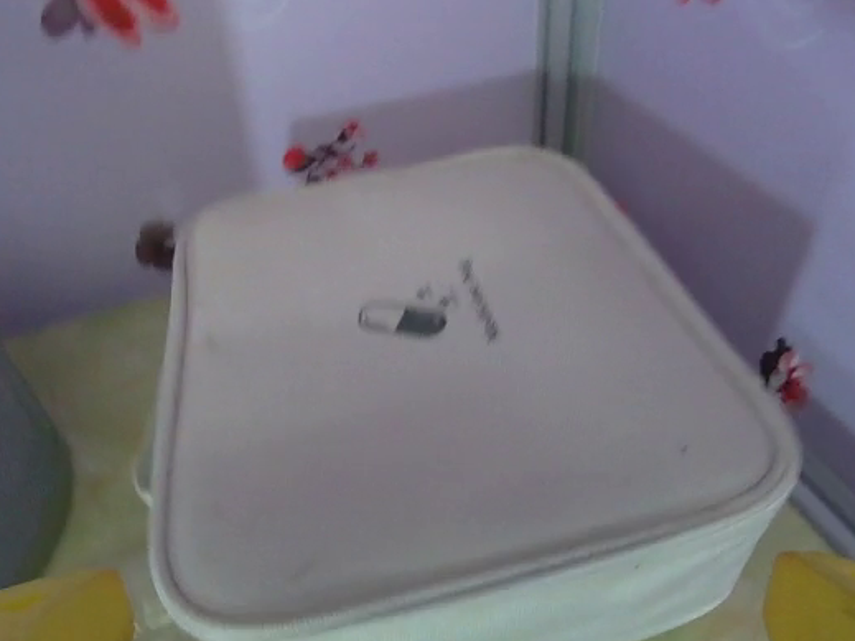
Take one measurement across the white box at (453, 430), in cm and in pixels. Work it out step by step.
Actual span ≈ 22.5 cm
Edge pixels: (154, 487), (751, 374)
Apparent span = sqrt((751 - 154)^2 + (487 - 374)^2) = 608 px
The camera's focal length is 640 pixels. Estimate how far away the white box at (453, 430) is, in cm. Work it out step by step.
Depth = focal length * actual span / apparent span = 640 * 22.5 / 608 = 23.7 cm
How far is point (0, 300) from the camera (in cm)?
44.1
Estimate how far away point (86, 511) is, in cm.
33.0
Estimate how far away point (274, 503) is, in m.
0.22
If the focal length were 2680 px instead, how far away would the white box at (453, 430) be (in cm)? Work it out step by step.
Depth = focal length * actual span / apparent span = 2680 * 22.5 / 608 = 99.2 cm
